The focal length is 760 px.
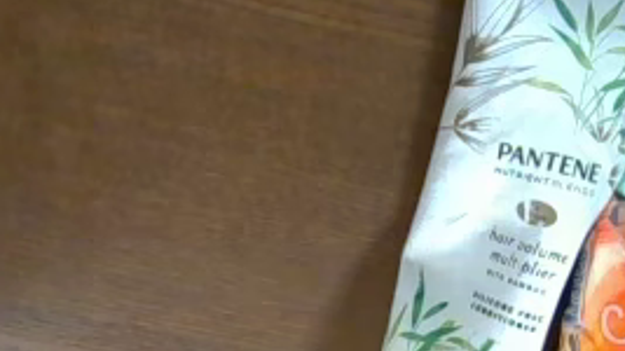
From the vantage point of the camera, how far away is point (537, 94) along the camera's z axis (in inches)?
9.58

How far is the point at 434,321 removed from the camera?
0.257 meters

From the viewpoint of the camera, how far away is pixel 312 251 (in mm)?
286

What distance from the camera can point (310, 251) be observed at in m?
0.286

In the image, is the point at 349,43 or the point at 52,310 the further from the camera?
the point at 52,310

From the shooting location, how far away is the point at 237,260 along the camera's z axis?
0.943 ft

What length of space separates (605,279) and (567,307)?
0.018 metres

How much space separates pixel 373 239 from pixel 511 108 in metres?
0.071

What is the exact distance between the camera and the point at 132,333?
0.295m

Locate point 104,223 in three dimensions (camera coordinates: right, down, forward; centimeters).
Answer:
(-8.0, 1.9, 28.7)

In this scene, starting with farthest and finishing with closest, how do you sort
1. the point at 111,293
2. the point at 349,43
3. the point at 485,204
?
the point at 111,293 → the point at 349,43 → the point at 485,204

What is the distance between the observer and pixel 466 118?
0.831 ft

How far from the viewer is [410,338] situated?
262 mm

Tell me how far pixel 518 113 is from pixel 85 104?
15.2cm

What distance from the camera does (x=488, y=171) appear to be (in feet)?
0.816

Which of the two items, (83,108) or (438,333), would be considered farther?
(83,108)

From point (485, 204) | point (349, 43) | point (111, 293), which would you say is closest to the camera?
point (485, 204)

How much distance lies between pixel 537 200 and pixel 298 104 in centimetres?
8.8

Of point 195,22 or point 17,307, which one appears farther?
point 17,307

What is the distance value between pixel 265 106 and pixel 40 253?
10.7 cm

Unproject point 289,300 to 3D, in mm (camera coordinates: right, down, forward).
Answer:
(-9, 48, 290)

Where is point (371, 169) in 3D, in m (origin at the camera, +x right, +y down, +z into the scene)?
(0.020, -0.002, 0.278)

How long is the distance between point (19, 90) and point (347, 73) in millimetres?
122
